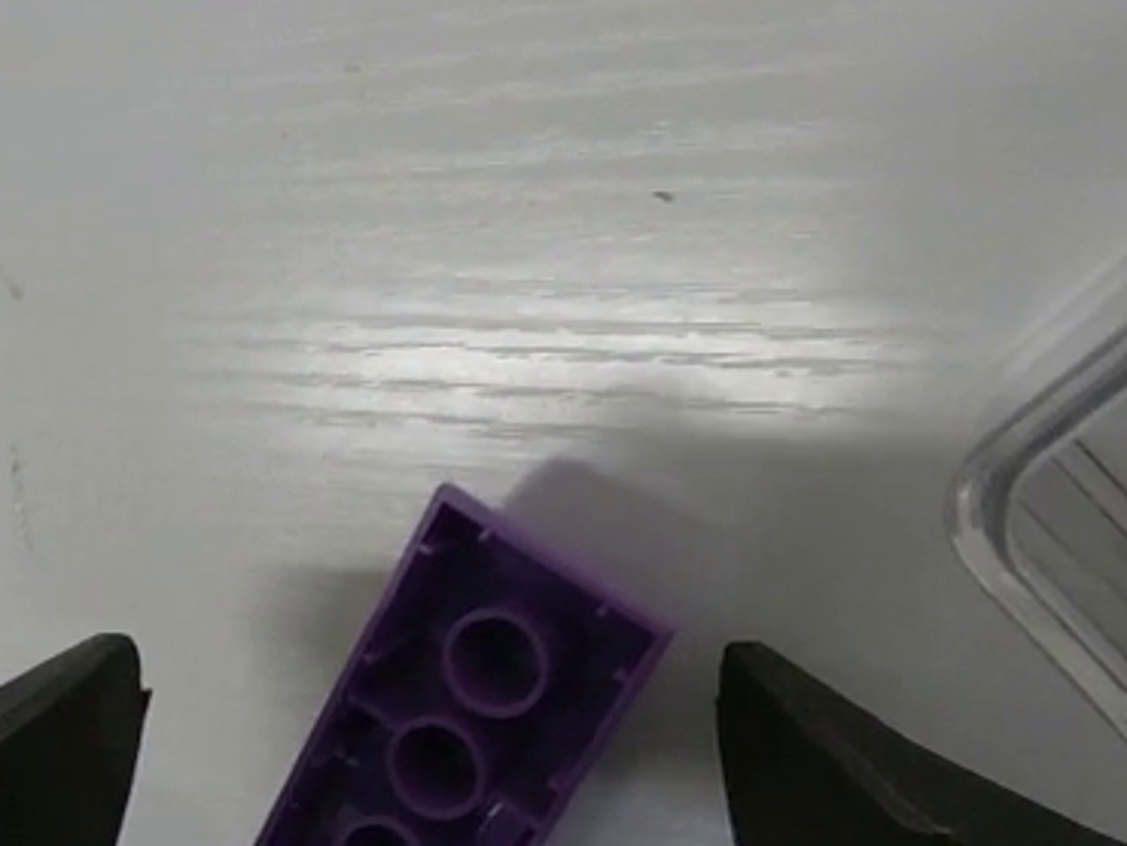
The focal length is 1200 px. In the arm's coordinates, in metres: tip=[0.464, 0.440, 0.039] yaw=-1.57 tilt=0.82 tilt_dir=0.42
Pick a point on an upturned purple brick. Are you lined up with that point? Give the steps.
Upturned purple brick: at (446, 753)
Going straight down, the gripper lands at: (424, 668)
Offset right in the picture ~ 0.003 m
Offset up in the picture ~ -0.010 m
Picture right, in the arm's axes = (cos(yaw), sin(yaw)) = (cos(-1.57), sin(-1.57)) = (0.001, -1.000)
Picture up, in the arm's axes = (-sin(yaw), cos(yaw)) = (1.000, 0.001)
Move = offset right * picture right + offset up * picture up = 0.003 * (0.001, -1.000) + (-0.010) * (1.000, 0.001) = (-0.010, -0.003) m
New position = tip + move = (0.464, 0.440) + (-0.010, -0.003) = (0.454, 0.437) m
Length of the move = sqrt((-0.010)**2 + (-0.003)**2) = 0.010 m
Lined up (within 0.02 m)? 0.010 < 0.02, so yes
